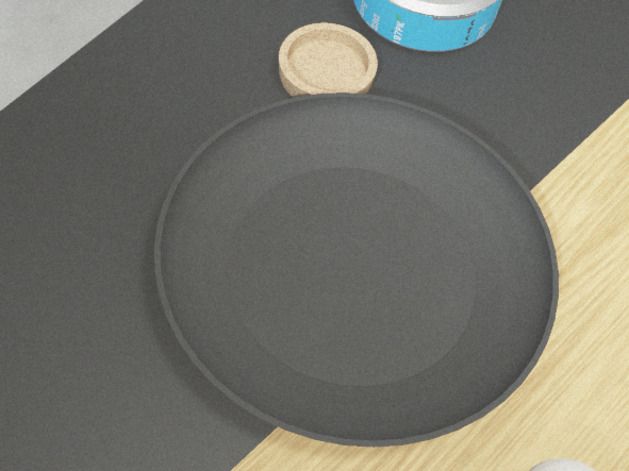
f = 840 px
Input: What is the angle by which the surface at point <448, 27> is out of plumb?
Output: 0°.
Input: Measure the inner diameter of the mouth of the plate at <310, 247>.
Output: 7.0 inches.
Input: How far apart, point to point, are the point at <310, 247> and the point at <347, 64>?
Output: 4.7 inches.
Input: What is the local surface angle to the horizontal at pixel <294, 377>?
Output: 19°.
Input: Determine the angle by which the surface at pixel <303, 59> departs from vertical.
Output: 90°.
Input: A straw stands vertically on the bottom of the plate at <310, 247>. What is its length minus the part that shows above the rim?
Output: 0.7 inches.
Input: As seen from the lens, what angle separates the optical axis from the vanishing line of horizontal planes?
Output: 58°.
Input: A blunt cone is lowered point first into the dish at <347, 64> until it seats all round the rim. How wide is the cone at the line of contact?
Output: 1.7 inches.
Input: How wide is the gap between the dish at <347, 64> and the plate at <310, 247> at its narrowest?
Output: 0.4 inches.
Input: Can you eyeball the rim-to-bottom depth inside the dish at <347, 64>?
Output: 0.3 inches.
